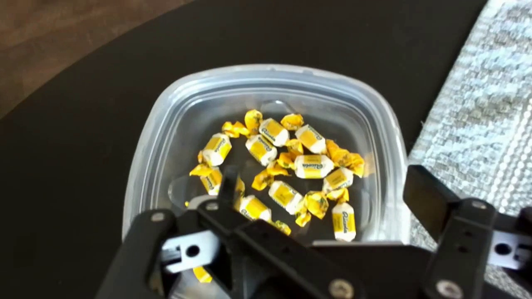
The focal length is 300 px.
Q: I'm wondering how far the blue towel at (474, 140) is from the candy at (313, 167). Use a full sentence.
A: The estimated distance from the blue towel to the candy is 11.2 centimetres.
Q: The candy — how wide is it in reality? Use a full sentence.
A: From the image, the width of the candy is estimated at 1.8 centimetres.
